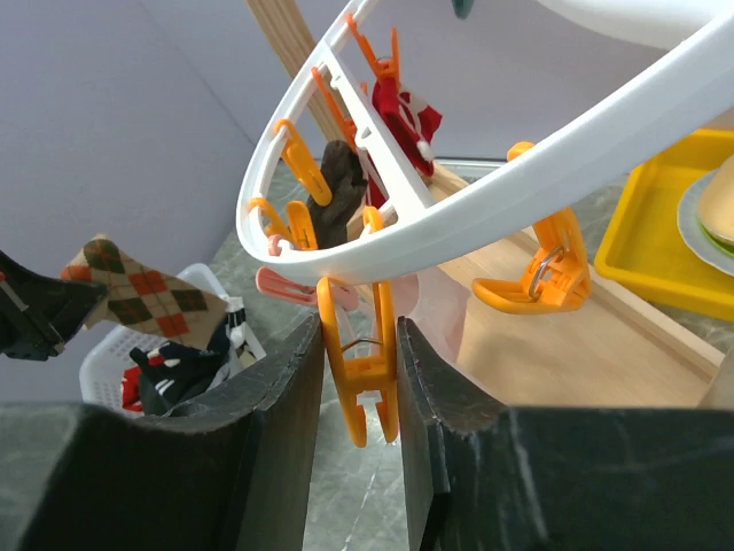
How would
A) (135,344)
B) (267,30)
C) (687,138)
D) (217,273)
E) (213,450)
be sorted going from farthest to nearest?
(217,273) → (135,344) → (687,138) → (267,30) → (213,450)

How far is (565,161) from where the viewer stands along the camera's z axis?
10.4cm

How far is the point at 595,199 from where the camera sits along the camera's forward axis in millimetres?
658

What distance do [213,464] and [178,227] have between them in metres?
0.920

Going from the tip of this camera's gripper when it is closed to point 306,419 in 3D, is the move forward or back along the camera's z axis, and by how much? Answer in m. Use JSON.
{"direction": "back", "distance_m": 0.036}

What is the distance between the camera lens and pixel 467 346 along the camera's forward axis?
0.605m

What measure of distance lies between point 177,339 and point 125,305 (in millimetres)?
86

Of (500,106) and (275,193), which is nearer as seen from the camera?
(500,106)

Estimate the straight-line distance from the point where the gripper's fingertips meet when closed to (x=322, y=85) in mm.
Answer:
231

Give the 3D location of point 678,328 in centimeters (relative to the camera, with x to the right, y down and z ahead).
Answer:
(32.2, 6.0, 47.4)

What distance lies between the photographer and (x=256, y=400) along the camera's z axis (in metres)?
0.081

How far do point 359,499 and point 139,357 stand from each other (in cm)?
38.2

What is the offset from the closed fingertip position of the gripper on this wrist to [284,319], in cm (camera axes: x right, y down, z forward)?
(-14.7, 6.0, 60.9)

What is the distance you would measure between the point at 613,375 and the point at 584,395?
4.0 centimetres

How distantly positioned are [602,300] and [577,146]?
509 mm

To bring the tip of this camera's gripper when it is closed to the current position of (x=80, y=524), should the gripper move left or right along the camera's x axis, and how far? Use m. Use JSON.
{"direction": "left", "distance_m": 0.018}

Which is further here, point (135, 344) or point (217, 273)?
point (217, 273)

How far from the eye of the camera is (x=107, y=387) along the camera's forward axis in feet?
2.360

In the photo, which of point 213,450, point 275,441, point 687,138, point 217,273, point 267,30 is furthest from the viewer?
point 217,273

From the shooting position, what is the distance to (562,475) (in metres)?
0.030

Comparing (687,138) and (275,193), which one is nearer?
(687,138)

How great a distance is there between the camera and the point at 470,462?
0.148 ft

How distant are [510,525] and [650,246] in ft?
2.133

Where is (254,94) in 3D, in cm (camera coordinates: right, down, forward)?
(-23.8, -34.8, 87.9)

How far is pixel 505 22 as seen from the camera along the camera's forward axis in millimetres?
572

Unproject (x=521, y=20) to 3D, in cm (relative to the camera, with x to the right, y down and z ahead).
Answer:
(18.3, -31.7, 56.1)

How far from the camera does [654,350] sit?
1.688ft
